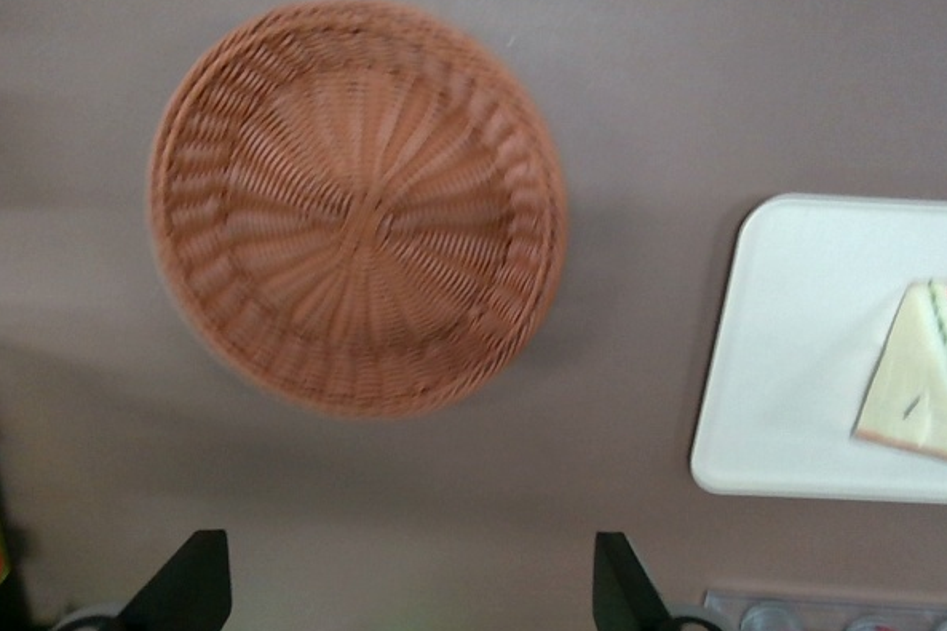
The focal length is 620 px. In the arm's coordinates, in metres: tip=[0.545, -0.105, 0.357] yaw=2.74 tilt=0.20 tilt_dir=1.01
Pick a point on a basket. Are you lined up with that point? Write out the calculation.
Basket: pixel (356, 190)
Going straight down, the gripper lands at: (457, 254)
Gap right in the image: about -0.074 m
Gap up in the image: about 0.049 m
Image right, in the arm's axes = (cos(yaw), sin(yaw)) = (cos(2.74), sin(2.74)) = (-0.920, 0.391)
Image up, in the arm's axes = (-sin(yaw), cos(yaw)) = (-0.391, -0.920)
Move = gap right * image right + gap up * image up = -0.074 * (-0.920, 0.391) + 0.049 * (-0.391, -0.920) = (0.049, -0.074) m
Target = tip + move = (0.545, -0.105) + (0.049, -0.074) = (0.594, -0.179) m
Distance to move = sqrt(0.049^2 + (-0.074)^2) = 0.089 m
Lined up (within 0.02 m)? 0.089 >= 0.02, so no
